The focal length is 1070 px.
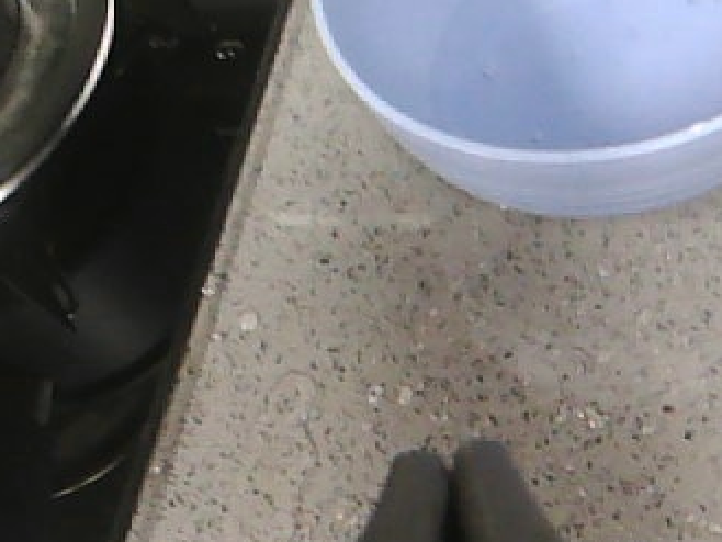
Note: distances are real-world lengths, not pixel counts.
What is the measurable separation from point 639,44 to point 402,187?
85 millimetres

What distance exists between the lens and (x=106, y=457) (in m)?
0.31

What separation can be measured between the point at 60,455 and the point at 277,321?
0.07m

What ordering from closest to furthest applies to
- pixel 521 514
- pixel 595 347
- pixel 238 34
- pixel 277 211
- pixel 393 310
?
pixel 521 514
pixel 595 347
pixel 393 310
pixel 277 211
pixel 238 34

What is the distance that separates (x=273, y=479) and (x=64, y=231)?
0.12 metres

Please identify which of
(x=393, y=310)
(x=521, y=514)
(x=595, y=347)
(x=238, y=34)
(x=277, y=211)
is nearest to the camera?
(x=521, y=514)

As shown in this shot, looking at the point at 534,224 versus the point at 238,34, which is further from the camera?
the point at 238,34

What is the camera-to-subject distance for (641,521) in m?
0.26

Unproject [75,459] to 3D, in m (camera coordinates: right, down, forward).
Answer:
(-0.080, 0.053, 0.315)

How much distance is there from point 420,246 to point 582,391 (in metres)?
0.07

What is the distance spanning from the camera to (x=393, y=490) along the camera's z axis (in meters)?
0.10

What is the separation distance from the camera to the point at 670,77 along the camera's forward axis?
31.3 centimetres

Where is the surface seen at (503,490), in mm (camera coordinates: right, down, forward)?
(13, 21, 101)

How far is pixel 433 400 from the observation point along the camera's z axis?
297 mm

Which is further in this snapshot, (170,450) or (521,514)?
(170,450)

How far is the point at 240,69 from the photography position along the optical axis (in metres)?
0.37

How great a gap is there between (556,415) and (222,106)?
0.16 meters

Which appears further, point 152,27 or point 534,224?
point 152,27

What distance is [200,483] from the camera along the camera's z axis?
0.30 metres

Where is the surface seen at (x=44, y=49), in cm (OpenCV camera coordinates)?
(-11.1, -7.9, 39.2)

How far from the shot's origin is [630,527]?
0.26m

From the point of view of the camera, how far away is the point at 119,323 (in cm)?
33.5
